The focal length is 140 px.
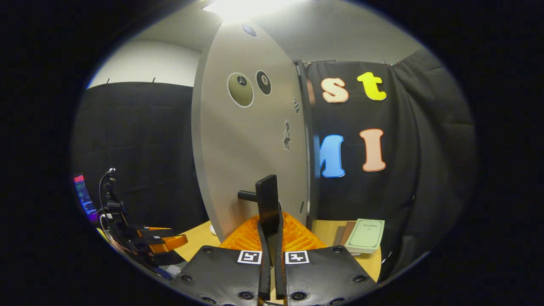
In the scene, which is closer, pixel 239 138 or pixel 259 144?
pixel 239 138

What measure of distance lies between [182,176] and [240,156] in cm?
105.7

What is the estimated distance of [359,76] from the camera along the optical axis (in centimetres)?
68.7

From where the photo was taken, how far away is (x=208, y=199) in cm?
9.3

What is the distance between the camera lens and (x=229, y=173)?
0.369 feet

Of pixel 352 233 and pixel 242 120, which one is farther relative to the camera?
pixel 352 233

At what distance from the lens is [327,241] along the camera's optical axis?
0.578m

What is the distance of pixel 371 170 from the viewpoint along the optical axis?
72.0 centimetres

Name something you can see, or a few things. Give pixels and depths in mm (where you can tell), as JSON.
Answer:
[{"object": "door", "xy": [250, 144], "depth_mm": 142}, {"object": "lit screen", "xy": [84, 197]}]

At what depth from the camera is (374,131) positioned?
2.291 ft

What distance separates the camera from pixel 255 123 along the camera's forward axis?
0.150 meters

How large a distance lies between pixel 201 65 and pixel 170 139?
3.441ft

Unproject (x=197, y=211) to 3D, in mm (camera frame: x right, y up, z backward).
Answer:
(-657, -551, -963)

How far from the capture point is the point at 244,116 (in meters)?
0.133

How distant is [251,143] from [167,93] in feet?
3.960

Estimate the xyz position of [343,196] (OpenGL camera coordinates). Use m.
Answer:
(0.488, -0.310, -0.804)

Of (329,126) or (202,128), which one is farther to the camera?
(329,126)

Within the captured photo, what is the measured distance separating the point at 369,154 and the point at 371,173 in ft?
0.455
